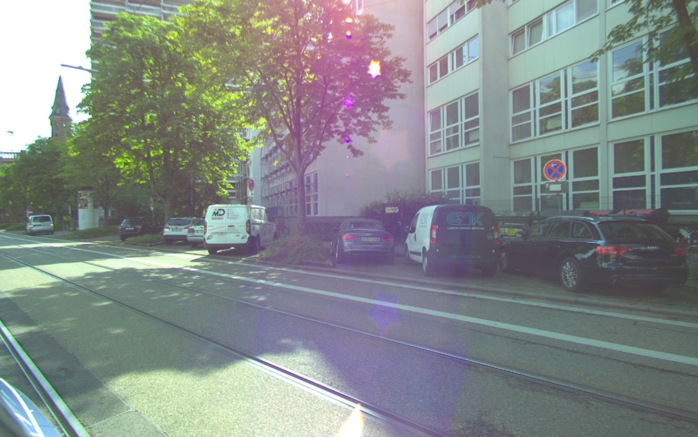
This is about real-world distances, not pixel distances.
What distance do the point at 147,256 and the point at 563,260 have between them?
50.2ft

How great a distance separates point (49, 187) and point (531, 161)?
48294 mm

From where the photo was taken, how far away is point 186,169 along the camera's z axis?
96.2 ft

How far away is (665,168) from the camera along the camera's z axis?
1474 centimetres

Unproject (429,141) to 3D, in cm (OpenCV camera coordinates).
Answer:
(526, -493, 2619)

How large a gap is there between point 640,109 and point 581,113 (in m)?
2.48

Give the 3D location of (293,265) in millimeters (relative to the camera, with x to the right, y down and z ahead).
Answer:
(-1709, 1386, 12187)

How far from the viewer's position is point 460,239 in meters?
9.13

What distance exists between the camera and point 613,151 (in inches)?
650

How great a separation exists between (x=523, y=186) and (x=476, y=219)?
1349 cm

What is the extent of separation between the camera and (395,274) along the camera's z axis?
1002 centimetres

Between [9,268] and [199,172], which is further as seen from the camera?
[199,172]

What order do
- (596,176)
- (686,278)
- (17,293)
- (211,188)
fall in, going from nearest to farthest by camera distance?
1. (686,278)
2. (17,293)
3. (596,176)
4. (211,188)

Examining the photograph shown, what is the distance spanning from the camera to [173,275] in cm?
1037

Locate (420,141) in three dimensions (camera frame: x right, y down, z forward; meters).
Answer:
(5.00, -5.23, 27.97)

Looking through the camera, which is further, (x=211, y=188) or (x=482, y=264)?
(x=211, y=188)

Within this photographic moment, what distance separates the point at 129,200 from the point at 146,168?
15466mm

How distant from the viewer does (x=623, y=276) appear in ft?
22.2

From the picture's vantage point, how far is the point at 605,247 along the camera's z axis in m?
6.95

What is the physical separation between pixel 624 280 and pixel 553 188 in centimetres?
1724

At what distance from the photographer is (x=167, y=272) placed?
11060mm

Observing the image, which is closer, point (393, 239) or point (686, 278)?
point (686, 278)

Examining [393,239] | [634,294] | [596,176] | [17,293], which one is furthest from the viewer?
[596,176]
